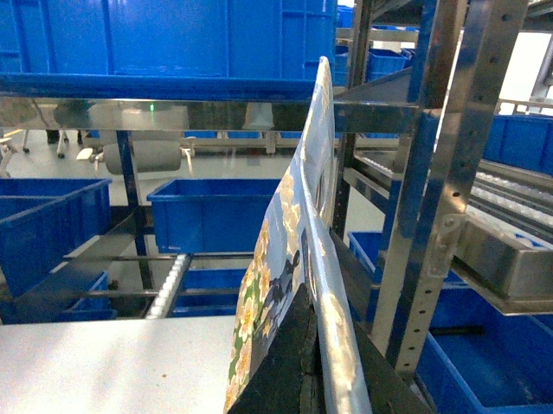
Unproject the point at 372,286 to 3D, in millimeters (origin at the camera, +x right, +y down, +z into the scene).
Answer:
(175, 145, 625)

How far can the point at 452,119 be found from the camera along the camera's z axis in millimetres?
503

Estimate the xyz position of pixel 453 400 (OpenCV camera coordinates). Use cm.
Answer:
(40.4, 44.5, 77.4)

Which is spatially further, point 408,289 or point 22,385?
point 408,289

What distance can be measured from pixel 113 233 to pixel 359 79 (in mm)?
864

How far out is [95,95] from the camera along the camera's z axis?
1.440 feet

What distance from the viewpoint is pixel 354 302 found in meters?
0.75

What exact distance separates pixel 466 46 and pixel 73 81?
0.50m

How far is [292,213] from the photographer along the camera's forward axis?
5.14 inches

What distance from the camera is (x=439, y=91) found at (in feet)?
1.50

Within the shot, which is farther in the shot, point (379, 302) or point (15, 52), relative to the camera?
point (379, 302)

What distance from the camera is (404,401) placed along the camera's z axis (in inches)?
2.35

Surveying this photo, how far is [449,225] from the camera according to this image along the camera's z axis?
57.1 cm

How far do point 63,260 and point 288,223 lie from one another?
0.99 m

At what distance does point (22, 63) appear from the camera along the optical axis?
1.306ft

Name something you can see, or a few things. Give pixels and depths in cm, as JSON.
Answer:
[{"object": "flower gift bag", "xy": [290, 216], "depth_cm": 13.2}]

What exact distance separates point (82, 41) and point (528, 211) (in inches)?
33.48
